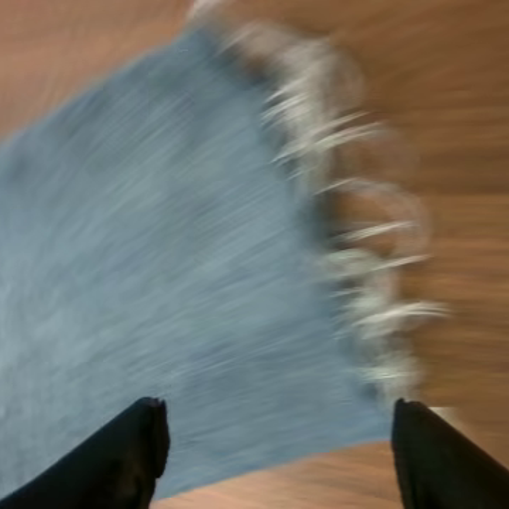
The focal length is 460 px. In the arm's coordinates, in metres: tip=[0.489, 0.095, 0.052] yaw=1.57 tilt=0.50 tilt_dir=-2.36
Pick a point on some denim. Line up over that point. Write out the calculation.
Denim: pixel (88, 277)
Where the gripper would land: (346, 346)
Error right in the image ≈ -0.109 m
Error up in the image ≈ 0.017 m
Image right, in the arm's axes = (cos(yaw), sin(yaw)) = (cos(1.57), sin(1.57)) = (0.001, 1.000)
Image up, in the arm's axes = (-sin(yaw), cos(yaw)) = (-1.000, 0.001)
Move = error right · image right + error up · image up = -0.109 · (0.001, 1.000) + 0.017 · (-1.000, 0.001) = (-0.017, -0.109) m
Target = tip + move = (0.489, 0.095) + (-0.017, -0.109) = (0.472, -0.014) m
Length of the move = √((-0.017)² + (-0.109)²) = 0.110 m
Lined up already (within 0.02 m)? 0.110 ≥ 0.02, so no
